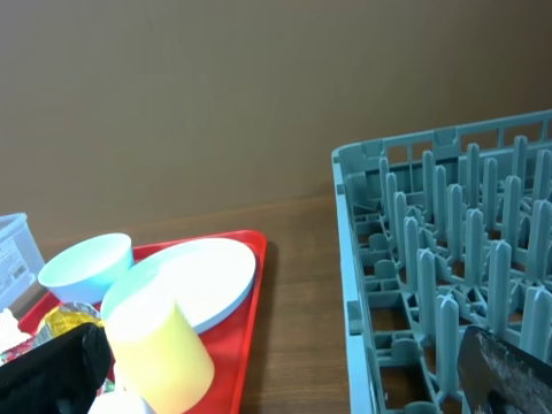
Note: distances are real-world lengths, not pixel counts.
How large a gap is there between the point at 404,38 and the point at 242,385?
484 mm

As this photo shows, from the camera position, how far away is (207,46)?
544 millimetres

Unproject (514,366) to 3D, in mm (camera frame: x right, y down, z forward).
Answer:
(47, 31, 72)

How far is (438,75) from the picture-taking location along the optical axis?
0.532 m

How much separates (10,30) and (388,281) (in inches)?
25.17

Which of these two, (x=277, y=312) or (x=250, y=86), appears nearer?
(x=277, y=312)

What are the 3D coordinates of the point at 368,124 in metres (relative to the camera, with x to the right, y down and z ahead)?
(0.143, -0.127, 0.573)

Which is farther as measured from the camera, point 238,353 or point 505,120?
point 505,120

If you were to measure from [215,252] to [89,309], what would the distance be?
170 millimetres

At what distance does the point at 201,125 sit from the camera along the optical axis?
0.598m

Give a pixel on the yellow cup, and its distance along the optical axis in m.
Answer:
(152, 334), 0.278 m

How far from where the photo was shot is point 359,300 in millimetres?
237

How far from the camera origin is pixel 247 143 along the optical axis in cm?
60.3

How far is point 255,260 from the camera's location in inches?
17.71

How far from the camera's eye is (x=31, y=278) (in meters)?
0.556

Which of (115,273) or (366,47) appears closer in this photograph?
(115,273)

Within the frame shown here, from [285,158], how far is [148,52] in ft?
0.854

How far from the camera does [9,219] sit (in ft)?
1.853
